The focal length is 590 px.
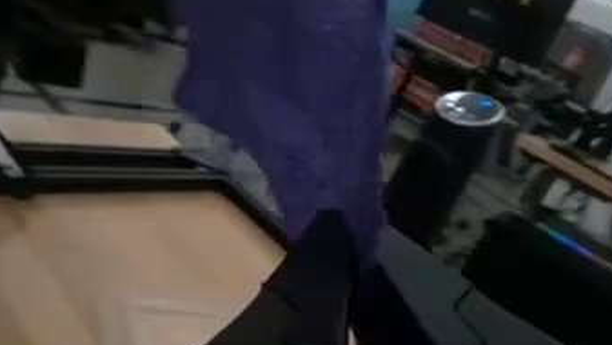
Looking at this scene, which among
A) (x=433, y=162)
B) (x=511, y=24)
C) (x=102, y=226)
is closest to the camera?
(x=102, y=226)

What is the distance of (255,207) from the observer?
2.541ft

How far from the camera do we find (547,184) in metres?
2.71

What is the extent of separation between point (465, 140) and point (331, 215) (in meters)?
1.04

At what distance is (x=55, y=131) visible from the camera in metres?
0.71

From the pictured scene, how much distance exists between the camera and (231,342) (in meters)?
0.06

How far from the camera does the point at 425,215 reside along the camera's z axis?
1157mm

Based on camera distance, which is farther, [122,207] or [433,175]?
[433,175]

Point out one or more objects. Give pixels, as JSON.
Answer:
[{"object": "fabric", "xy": [287, 6]}]

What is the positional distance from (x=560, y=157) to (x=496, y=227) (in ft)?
1.42

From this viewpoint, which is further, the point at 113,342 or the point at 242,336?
the point at 113,342

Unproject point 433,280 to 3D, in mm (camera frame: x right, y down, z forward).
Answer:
(16, 14, 76)

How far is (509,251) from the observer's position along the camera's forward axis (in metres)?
2.21

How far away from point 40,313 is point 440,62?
8.928 feet

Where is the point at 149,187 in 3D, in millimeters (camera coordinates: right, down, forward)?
(-189, 18, 712)

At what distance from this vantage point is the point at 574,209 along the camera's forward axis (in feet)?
9.15

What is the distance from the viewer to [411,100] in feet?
10.97

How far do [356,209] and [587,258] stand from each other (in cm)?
238.2
